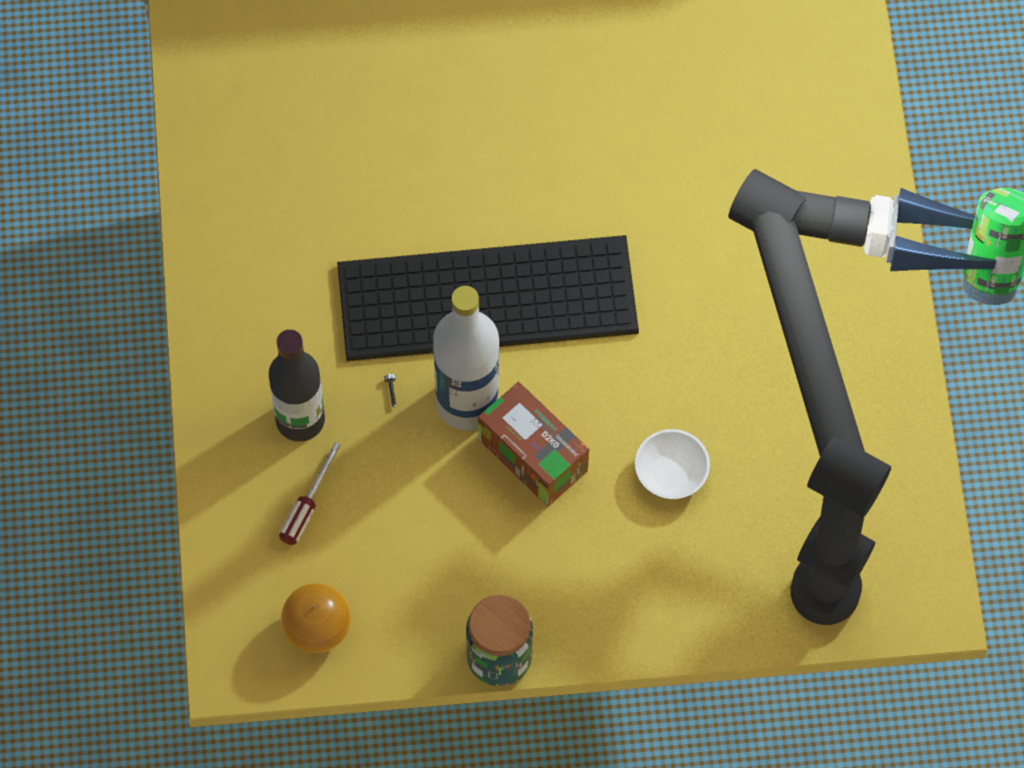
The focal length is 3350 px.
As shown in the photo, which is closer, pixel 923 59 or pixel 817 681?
pixel 817 681

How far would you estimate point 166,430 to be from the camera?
15.819 ft

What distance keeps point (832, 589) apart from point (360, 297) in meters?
0.69

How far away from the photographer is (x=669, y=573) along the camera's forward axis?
3.97 m

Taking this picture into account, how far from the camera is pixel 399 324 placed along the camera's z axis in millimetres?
4074

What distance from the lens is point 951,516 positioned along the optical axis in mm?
3998

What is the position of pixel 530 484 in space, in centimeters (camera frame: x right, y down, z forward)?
(2.2, 12.0, 399.1)

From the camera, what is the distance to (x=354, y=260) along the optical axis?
4.11 metres

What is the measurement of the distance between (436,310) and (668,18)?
1.668ft

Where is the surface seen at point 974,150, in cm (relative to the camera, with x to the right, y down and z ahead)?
(69.1, -34.9, 500.6)

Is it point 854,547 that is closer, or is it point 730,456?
point 854,547

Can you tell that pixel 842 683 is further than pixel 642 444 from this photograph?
Yes

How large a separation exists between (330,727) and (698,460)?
884 mm

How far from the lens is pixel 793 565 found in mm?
3973

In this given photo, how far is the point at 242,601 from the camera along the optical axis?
3.95 meters

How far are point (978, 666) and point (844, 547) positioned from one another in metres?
1.02

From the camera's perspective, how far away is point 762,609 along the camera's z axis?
155.54 inches

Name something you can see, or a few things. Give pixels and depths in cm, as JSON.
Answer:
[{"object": "bowl", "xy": [672, 464], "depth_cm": 401.8}, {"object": "screwdriver", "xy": [304, 506], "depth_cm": 397.3}]
